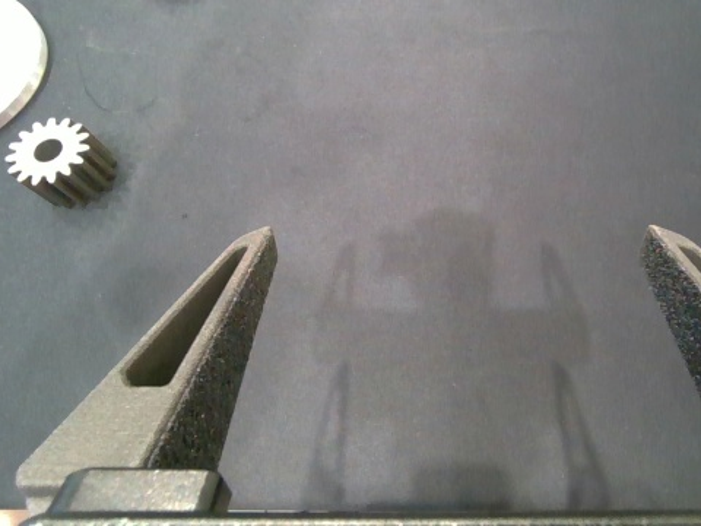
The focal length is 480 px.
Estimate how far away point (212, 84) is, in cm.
29.2
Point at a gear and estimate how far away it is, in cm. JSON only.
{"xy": [63, 165], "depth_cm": 24.3}
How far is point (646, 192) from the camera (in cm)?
26.4
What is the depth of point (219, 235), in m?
0.255
